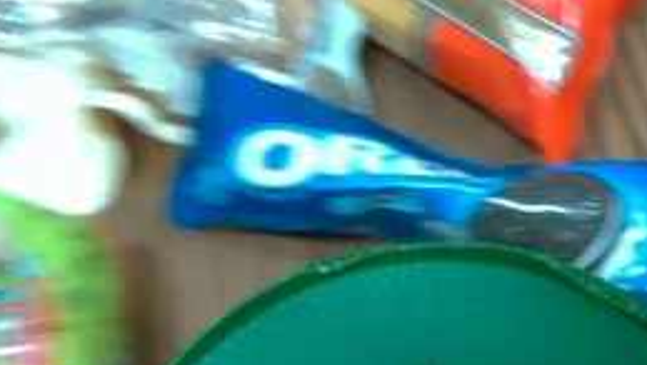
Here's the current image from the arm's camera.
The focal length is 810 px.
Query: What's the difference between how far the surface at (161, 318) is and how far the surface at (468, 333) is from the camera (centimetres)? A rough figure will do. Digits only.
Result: 23
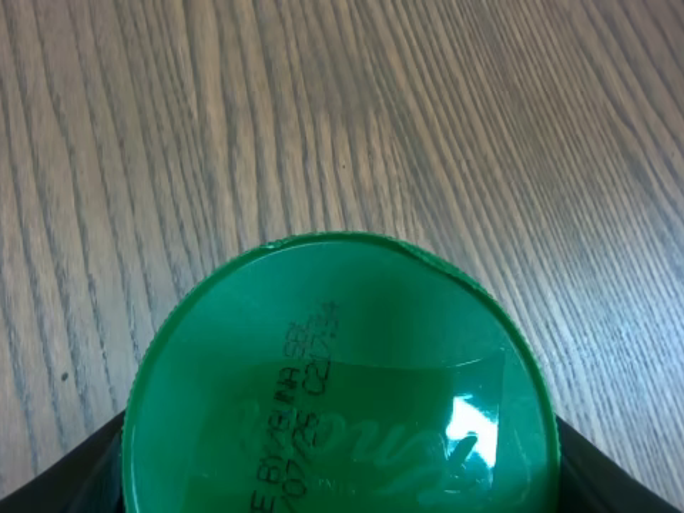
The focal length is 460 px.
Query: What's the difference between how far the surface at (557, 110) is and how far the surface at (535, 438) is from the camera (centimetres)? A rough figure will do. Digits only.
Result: 12
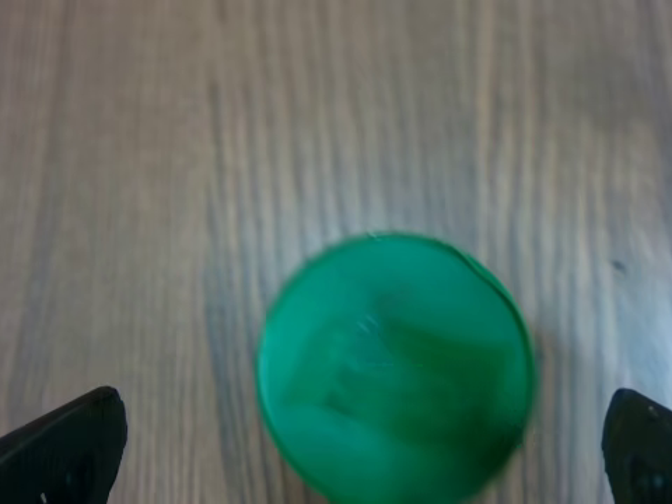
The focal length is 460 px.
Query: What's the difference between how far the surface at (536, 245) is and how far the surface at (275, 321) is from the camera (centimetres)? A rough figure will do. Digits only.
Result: 7
